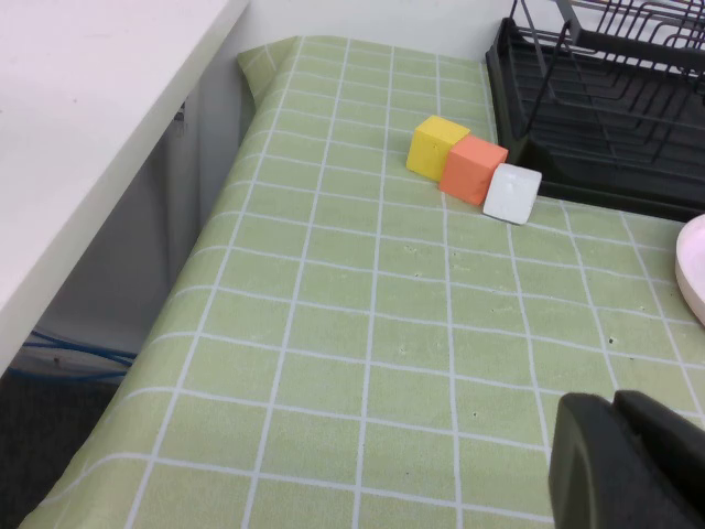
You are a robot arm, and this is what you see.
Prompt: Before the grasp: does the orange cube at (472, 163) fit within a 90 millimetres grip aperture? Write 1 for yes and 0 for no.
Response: 1

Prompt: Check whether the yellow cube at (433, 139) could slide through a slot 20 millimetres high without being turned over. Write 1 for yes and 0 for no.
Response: 0

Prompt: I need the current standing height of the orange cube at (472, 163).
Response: It stands 36 millimetres high.

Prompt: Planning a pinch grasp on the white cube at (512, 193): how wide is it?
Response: Around 33 millimetres, I'd say.

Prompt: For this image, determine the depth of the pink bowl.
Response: Its depth is about 493 millimetres.

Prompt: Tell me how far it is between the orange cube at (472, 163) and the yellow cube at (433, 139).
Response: It's about 40 millimetres.

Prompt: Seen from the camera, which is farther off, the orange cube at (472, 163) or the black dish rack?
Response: Probably the black dish rack.

